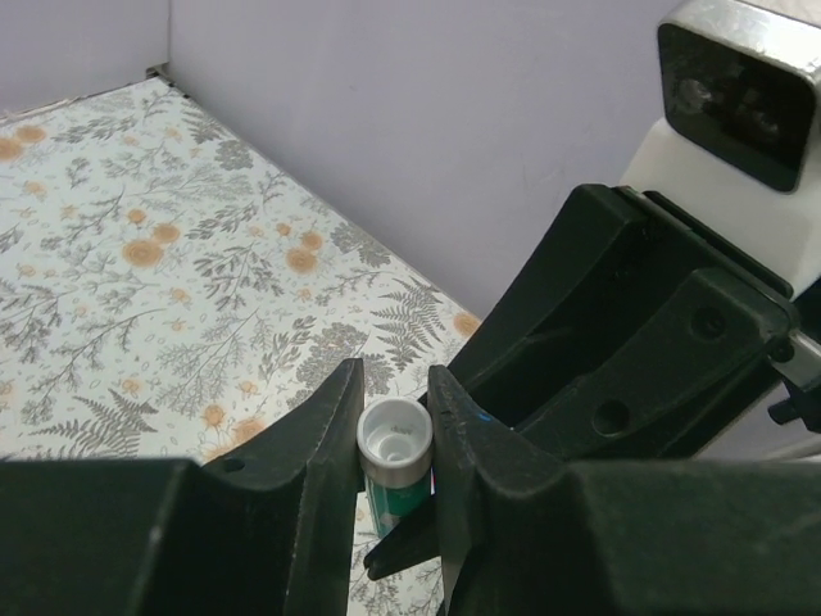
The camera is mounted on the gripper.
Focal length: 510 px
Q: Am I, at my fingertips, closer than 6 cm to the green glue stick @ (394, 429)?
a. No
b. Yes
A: b.
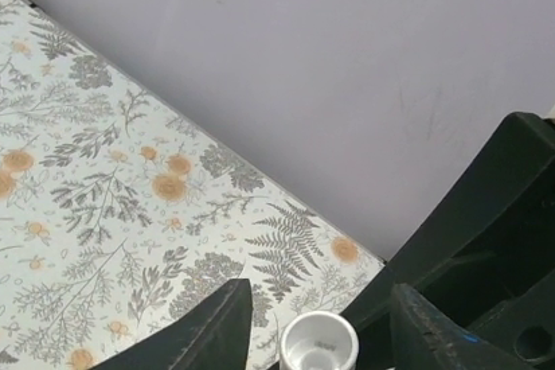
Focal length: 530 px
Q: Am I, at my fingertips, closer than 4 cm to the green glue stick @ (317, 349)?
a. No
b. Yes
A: b.
